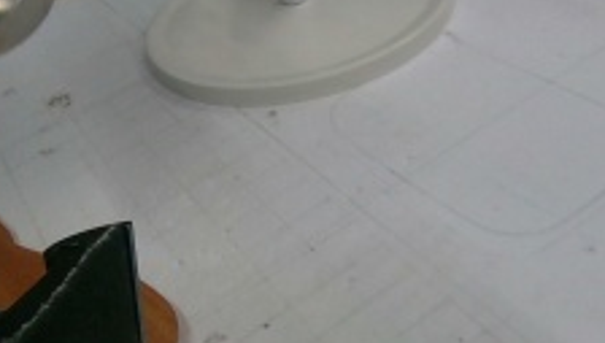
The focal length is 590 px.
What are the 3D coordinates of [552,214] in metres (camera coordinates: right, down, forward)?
(0.103, 0.018, 0.237)

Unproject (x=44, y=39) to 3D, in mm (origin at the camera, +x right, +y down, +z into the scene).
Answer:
(-202, -103, 477)

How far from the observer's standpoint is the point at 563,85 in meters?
0.299

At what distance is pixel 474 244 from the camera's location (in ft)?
0.768

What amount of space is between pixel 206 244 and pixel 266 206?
0.033 metres

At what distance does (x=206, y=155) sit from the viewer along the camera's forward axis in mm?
317

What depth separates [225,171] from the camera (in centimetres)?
30.3

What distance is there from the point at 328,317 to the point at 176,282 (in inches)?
2.80

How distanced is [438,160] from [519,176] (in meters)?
0.037

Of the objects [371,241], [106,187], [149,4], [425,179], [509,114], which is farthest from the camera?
[149,4]

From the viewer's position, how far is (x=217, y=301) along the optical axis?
0.785 ft

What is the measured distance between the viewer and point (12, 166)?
0.349 m

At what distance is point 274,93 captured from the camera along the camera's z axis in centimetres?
33.5

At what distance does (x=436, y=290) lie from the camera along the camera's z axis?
220 mm

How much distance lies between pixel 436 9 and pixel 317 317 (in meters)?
0.219

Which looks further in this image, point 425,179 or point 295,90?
point 295,90

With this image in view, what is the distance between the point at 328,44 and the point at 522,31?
113 mm

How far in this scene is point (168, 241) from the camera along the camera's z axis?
27.2cm

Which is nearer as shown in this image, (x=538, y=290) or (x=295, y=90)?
(x=538, y=290)

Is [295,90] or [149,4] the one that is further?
[149,4]

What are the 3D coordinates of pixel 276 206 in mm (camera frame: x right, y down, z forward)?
(-12, 17, 275)

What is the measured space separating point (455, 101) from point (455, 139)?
3.1cm

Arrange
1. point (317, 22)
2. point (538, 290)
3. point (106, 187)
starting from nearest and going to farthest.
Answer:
point (538, 290) < point (106, 187) < point (317, 22)
